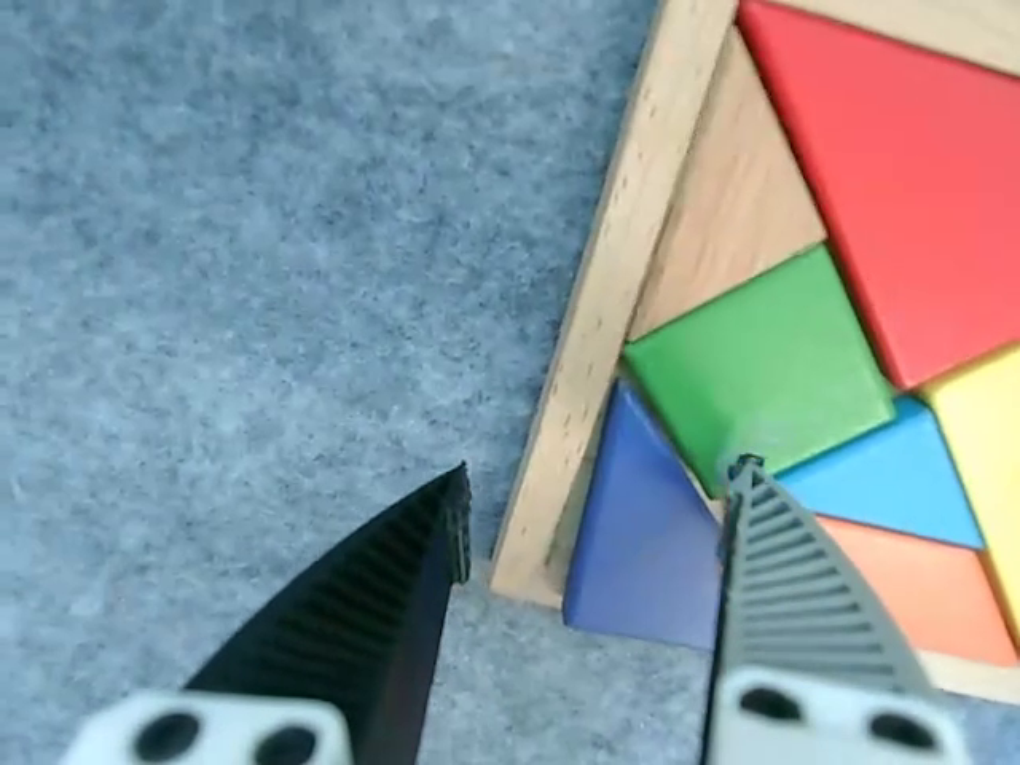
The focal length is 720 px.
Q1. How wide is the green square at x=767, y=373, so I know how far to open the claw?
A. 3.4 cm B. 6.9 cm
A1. A. 3.4 cm

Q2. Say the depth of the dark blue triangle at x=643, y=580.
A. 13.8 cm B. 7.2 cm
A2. A. 13.8 cm

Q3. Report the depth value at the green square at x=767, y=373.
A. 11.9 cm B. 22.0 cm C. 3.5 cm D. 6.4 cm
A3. A. 11.9 cm

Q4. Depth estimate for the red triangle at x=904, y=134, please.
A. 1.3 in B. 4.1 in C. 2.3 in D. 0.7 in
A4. B. 4.1 in

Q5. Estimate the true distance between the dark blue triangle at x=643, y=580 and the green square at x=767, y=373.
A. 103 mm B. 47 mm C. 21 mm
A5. B. 47 mm

